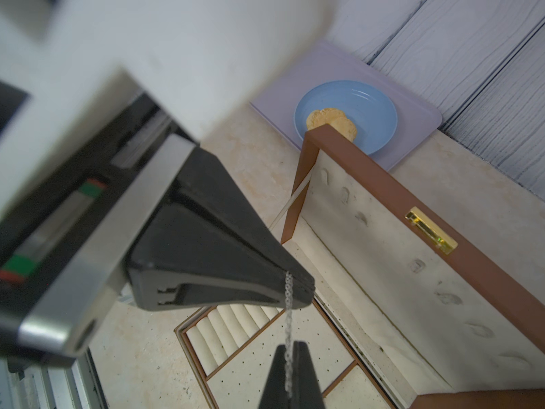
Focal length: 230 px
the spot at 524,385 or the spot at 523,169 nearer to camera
the spot at 524,385
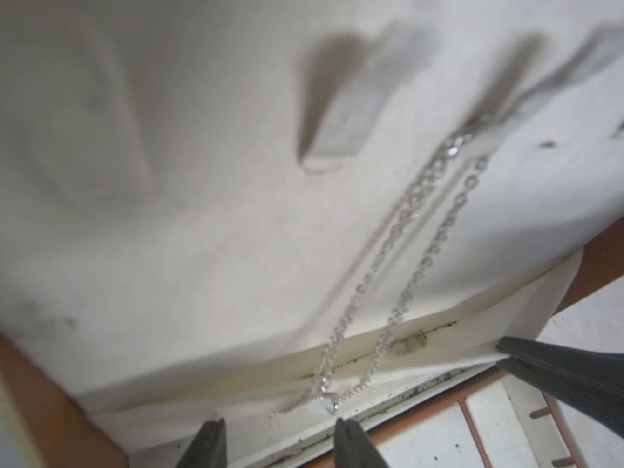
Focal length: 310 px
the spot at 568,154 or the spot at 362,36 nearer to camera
the spot at 362,36
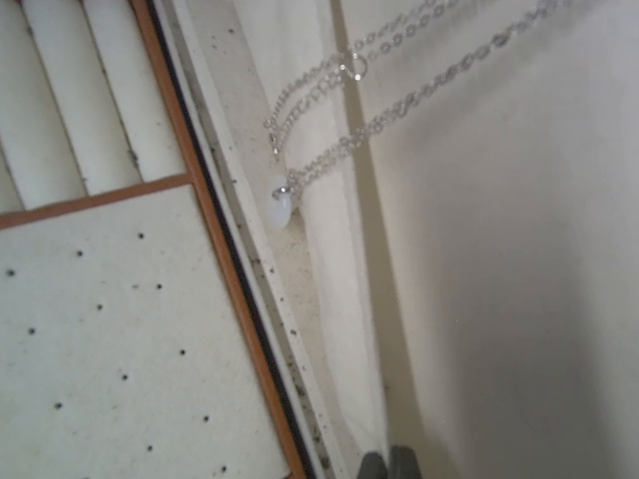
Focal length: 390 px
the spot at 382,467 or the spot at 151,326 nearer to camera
the spot at 382,467
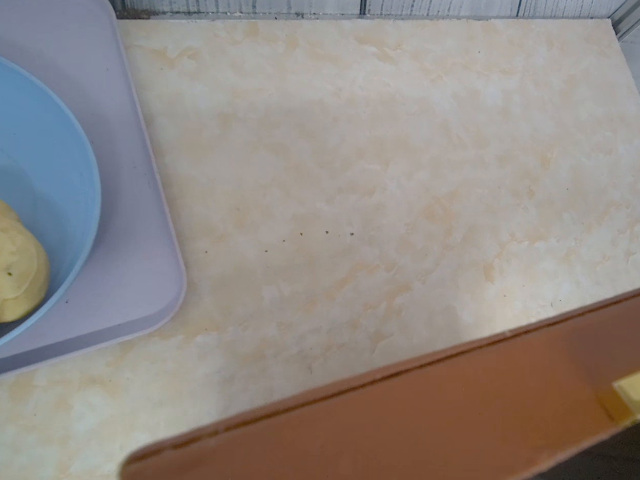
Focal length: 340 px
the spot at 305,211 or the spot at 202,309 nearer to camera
the spot at 202,309
